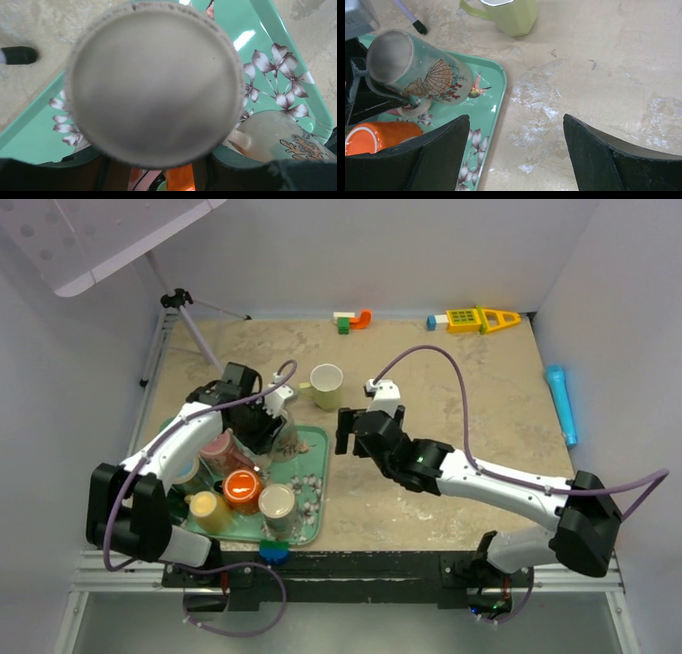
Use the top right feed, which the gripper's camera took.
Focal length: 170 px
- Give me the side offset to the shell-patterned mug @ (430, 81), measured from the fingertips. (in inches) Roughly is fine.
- left: 5 inches
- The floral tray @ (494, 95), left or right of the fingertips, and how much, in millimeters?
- left: 39 millimeters
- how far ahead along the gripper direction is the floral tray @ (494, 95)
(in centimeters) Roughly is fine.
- 14 centimeters
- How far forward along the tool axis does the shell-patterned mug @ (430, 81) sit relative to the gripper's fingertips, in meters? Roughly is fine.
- 0.10 meters
